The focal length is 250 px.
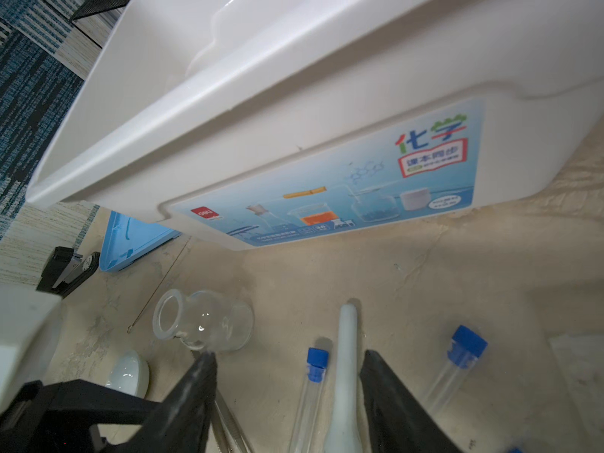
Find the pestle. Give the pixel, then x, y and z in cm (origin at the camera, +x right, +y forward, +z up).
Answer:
(346, 364), at (3.2, 18.8, -9.3)

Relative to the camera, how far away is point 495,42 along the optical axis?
76mm

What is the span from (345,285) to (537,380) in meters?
0.118

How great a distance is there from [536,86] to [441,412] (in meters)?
0.163

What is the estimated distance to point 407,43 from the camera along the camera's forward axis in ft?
0.244

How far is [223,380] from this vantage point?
0.235m

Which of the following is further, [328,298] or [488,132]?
[328,298]

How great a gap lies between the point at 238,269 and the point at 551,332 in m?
0.244

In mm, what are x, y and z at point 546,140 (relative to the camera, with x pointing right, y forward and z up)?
(108, 118, 36)

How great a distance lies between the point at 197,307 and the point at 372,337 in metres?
0.133

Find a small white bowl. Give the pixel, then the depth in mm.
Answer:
[129, 376], 280 mm

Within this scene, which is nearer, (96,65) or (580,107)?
(580,107)

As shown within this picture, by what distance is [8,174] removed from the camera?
47.5cm

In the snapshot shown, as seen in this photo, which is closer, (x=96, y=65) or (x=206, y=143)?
(x=206, y=143)

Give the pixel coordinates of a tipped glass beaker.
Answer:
(201, 325)

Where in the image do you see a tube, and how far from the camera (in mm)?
(309, 392), 196 mm

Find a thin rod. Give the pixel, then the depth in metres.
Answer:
(163, 279), 0.334 metres

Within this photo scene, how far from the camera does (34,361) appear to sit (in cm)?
9.6

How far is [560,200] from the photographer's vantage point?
6.65 inches

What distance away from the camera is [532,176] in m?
0.146

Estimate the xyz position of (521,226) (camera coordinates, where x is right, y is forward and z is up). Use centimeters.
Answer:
(14.2, 17.3, 0.0)

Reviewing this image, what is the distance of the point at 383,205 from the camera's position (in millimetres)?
171
